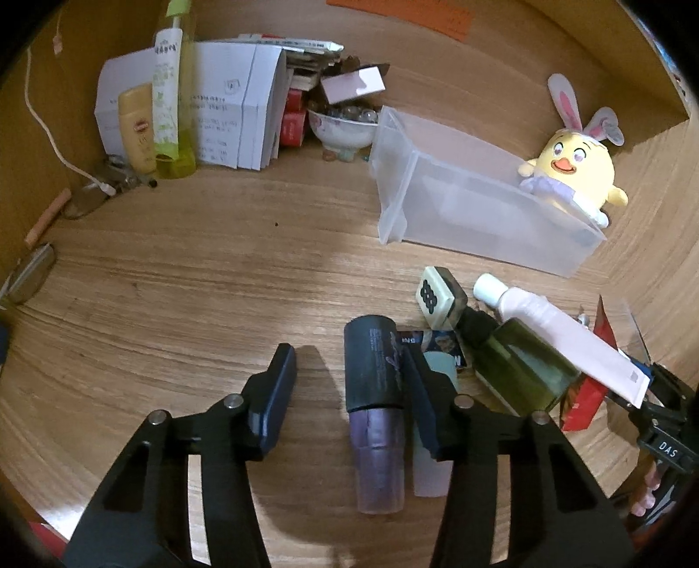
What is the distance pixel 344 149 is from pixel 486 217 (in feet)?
0.648

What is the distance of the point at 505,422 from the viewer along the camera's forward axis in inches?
2.60

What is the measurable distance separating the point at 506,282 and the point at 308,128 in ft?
0.962

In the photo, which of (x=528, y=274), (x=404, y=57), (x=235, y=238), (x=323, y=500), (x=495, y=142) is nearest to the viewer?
(x=323, y=500)

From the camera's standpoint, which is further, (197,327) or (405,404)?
(197,327)

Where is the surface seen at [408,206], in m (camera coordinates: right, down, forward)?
(0.043, -0.055, 0.185)

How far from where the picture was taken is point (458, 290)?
14.6 centimetres

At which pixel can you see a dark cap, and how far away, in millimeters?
[376,402], 98 millimeters

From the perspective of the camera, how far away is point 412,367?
0.098 metres

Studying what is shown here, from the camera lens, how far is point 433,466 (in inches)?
3.55

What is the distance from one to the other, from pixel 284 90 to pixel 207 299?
0.227 metres

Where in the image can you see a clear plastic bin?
[472,206]

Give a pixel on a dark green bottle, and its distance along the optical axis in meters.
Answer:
(520, 372), 0.106 meters

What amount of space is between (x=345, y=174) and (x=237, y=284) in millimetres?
187

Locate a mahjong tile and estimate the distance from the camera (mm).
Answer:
(433, 297), 151 mm

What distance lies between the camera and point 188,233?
0.569ft

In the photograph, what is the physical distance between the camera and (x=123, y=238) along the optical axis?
15.6cm

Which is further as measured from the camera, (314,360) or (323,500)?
(314,360)

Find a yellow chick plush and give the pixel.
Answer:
(577, 171)

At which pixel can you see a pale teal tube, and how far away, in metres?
[432,477], 0.088 metres

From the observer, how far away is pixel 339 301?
0.529ft

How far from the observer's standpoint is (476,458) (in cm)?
5.1

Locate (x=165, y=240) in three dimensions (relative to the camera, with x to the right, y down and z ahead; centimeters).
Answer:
(-13.6, -3.1, 16.4)
